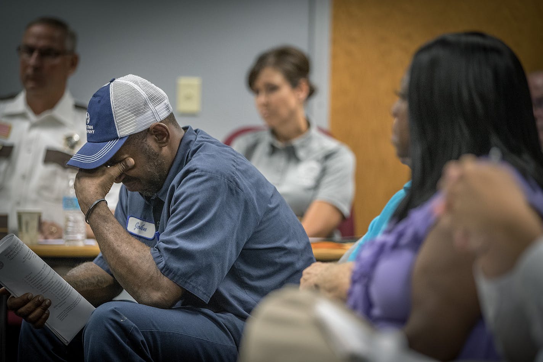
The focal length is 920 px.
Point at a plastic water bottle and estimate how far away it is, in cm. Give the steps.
Location: (73, 216)
Opposite edges: (70, 174), (76, 244)
Apparent span = √((76 − 70)² + (244 − 174)²) = 70 px
Actual span ≈ 18.2 cm
Depth = focal length × actual span / apparent span = 920 × 18.2 / 70 = 239.2 cm
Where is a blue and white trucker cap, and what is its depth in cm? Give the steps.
Location: (119, 117)
Opposite edges: (71, 165), (152, 84)
Apparent span = √((152 − 71)² + (165 − 84)²) = 115 px
Actual span ≈ 24.1 cm
Depth = focal length × actual span / apparent span = 920 × 24.1 / 115 = 192.8 cm
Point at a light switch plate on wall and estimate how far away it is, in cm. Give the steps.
Location: (189, 94)
Opposite edges: (189, 76), (189, 113)
Apparent span = 113 − 76 = 37 px
Actual span ≈ 13.1 cm
Depth = focal length × actual span / apparent span = 920 × 13.1 / 37 = 325.7 cm
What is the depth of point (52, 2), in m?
3.221
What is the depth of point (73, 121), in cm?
290.6
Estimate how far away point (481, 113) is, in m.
1.553
